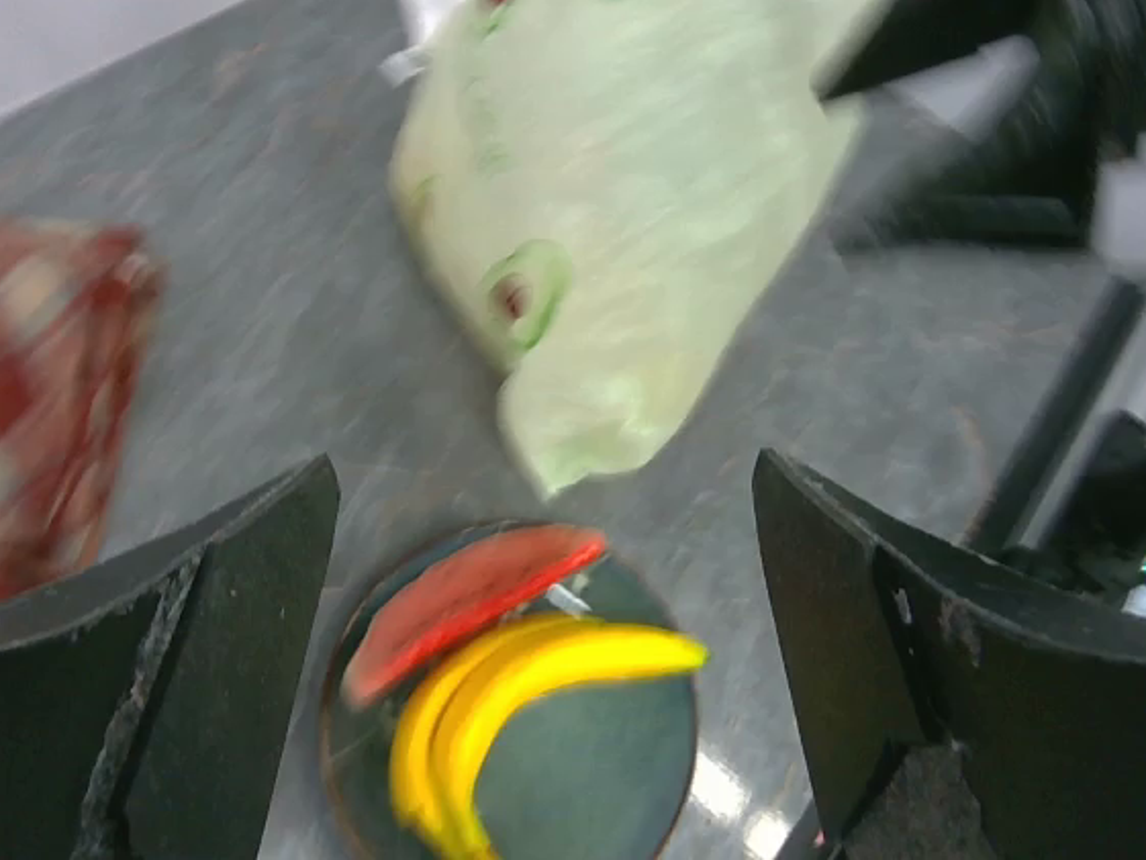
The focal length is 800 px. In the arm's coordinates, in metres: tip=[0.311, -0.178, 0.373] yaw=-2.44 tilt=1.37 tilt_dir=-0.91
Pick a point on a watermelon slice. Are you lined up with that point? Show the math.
Watermelon slice: at (464, 593)
Where the gripper would land, going straight down: (450, 676)
Gap right in the picture: about 0.007 m
Gap up in the picture: about 0.045 m
Picture right, in the arm's axes = (cos(yaw), sin(yaw)) = (cos(-2.44), sin(-2.44)) = (-0.764, -0.645)
Picture up, in the arm's axes = (-sin(yaw), cos(yaw)) = (0.645, -0.764)
Move = gap right * picture right + gap up * picture up = 0.007 * (-0.764, -0.645) + 0.045 * (0.645, -0.764) = (0.024, -0.039) m
New position = tip + move = (0.311, -0.178) + (0.024, -0.039) = (0.335, -0.217) m
Length of the move = sqrt(0.024^2 + (-0.039)^2) = 0.046 m
Lined up (within 0.02 m)? 0.046 >= 0.02, so no
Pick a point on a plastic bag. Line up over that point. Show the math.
Plastic bag: at (617, 154)
Where the gripper would land, going straight down: (450, 676)
Gap right in the picture: about 0.051 m
Gap up in the picture: about 0.191 m
Picture right, in the arm's axes = (cos(yaw), sin(yaw)) = (cos(-2.44), sin(-2.44)) = (-0.764, -0.645)
Picture up, in the arm's axes = (-sin(yaw), cos(yaw)) = (0.645, -0.764)
Move = gap right * picture right + gap up * picture up = 0.051 * (-0.764, -0.645) + 0.191 * (0.645, -0.764) = (0.084, -0.179) m
New position = tip + move = (0.311, -0.178) + (0.084, -0.179) = (0.395, -0.357) m
Length of the move = sqrt(0.084^2 + (-0.179)^2) = 0.198 m
Already lined up (within 0.02 m)? 0.198 >= 0.02, so no
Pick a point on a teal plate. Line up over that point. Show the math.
Teal plate: at (587, 777)
Where the gripper would land, going straight down: (450, 676)
Gap right in the picture: about 0.083 m
Gap up in the picture: about -0.047 m
Picture right, in the arm's axes = (cos(yaw), sin(yaw)) = (cos(-2.44), sin(-2.44)) = (-0.764, -0.645)
Picture up, in the arm's axes = (-sin(yaw), cos(yaw)) = (0.645, -0.764)
Move = gap right * picture right + gap up * picture up = 0.083 * (-0.764, -0.645) + (-0.047) * (0.645, -0.764) = (-0.094, -0.018) m
New position = tip + move = (0.311, -0.178) + (-0.094, -0.018) = (0.217, -0.196) m
Length of the move = sqrt((-0.094)^2 + (-0.018)^2) = 0.096 m
Already lined up (within 0.02 m)? 0.096 >= 0.02, so no
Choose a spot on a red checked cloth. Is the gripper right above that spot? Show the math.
Red checked cloth: at (15, 319)
Where the gripper would land, going straight down: (450, 676)
Gap right in the picture: about -0.262 m
Gap up in the picture: about 0.189 m
Picture right, in the arm's axes = (cos(yaw), sin(yaw)) = (cos(-2.44), sin(-2.44)) = (-0.764, -0.645)
Picture up, in the arm's axes = (-sin(yaw), cos(yaw)) = (0.645, -0.764)
Move = gap right * picture right + gap up * picture up = -0.262 * (-0.764, -0.645) + 0.189 * (0.645, -0.764) = (0.322, 0.025) m
New position = tip + move = (0.311, -0.178) + (0.322, 0.025) = (0.633, -0.153) m
Length of the move = sqrt(0.322^2 + 0.025^2) = 0.323 m
Lined up (within 0.02 m)? 0.323 >= 0.02, so no
